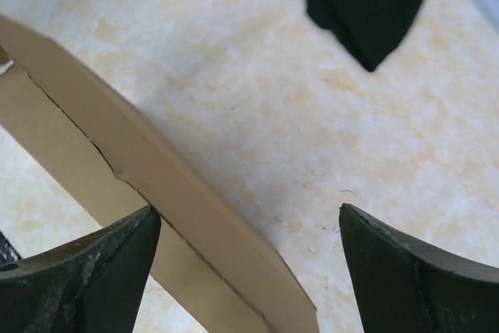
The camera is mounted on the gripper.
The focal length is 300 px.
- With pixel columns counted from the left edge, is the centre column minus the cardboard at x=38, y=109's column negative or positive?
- positive
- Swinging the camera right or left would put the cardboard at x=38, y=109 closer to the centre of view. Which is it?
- left
